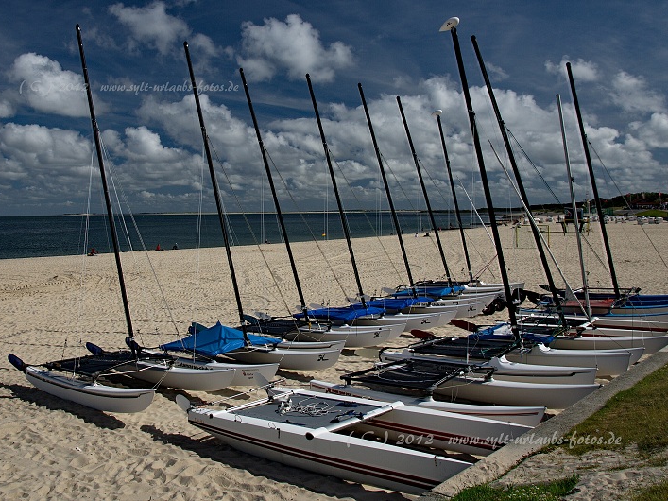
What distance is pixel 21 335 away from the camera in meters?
17.0

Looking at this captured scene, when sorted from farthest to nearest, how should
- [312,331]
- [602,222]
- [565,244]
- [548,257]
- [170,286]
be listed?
[565,244]
[548,257]
[170,286]
[602,222]
[312,331]

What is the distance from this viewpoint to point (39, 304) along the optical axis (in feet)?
74.6

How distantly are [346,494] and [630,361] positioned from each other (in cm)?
735

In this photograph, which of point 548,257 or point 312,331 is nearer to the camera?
point 312,331

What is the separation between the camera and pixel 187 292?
25.1m

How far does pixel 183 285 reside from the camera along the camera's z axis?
27.6m

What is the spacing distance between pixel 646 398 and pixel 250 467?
597cm

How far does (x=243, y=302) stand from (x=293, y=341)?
32.4 feet

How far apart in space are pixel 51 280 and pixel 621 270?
32692 millimetres

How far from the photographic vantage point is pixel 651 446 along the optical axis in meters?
5.72

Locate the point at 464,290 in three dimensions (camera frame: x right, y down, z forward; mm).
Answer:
(5232, 1618, 20262)

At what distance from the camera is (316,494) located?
22.1 feet

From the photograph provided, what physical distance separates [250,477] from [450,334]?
32.0ft

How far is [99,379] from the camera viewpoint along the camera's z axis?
11.2 m

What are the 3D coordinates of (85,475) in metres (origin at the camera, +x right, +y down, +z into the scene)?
(-3.74, 3.38, 7.42)

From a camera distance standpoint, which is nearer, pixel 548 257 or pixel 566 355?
pixel 566 355

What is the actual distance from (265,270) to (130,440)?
2401 centimetres

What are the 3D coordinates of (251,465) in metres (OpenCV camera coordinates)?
(-1.27, 3.31, 7.67)

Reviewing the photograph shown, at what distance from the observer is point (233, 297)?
23642 millimetres

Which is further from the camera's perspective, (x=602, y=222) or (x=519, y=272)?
(x=519, y=272)

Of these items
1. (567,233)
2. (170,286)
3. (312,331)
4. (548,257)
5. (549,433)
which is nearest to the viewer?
(549,433)

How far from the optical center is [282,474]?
7375 millimetres
